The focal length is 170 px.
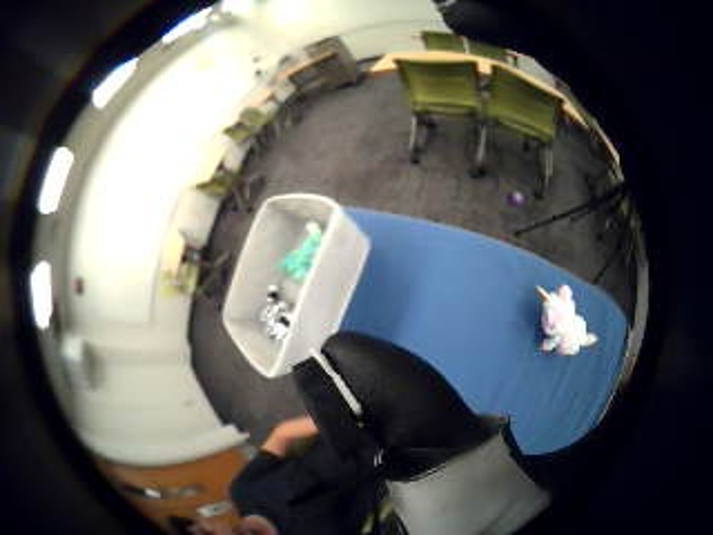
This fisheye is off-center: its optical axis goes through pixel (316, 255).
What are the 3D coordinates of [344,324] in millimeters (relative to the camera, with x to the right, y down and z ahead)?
(63, 158, 381)

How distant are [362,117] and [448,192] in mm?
1280

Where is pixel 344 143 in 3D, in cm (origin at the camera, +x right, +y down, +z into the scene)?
(27.1, -111.4, 151.0)

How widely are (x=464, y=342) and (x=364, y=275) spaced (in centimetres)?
26.0

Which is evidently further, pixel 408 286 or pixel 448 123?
pixel 448 123

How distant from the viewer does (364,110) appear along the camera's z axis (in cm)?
151.6

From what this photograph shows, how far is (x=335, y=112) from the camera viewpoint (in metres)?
1.752

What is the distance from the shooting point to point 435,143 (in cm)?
102.6

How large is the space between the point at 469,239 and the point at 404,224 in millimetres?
150

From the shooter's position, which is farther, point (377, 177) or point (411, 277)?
point (377, 177)

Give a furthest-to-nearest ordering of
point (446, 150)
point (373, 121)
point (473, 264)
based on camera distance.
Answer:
point (373, 121) > point (446, 150) > point (473, 264)

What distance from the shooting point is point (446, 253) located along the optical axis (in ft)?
1.006

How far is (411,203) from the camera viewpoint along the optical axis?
41.38 inches

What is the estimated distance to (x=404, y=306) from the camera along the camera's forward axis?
32.4 cm

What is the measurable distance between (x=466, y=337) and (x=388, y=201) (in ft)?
3.510

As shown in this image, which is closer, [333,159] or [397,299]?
[397,299]

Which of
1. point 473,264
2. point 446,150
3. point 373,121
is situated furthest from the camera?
point 373,121

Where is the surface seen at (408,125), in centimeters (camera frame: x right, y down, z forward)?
(82.0, -116.4, 118.3)

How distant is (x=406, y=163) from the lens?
1128mm

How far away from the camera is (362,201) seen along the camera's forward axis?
1250mm

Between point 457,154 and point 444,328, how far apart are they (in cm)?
135.1

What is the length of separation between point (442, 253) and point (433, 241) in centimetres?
3.1

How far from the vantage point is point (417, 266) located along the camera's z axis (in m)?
0.332
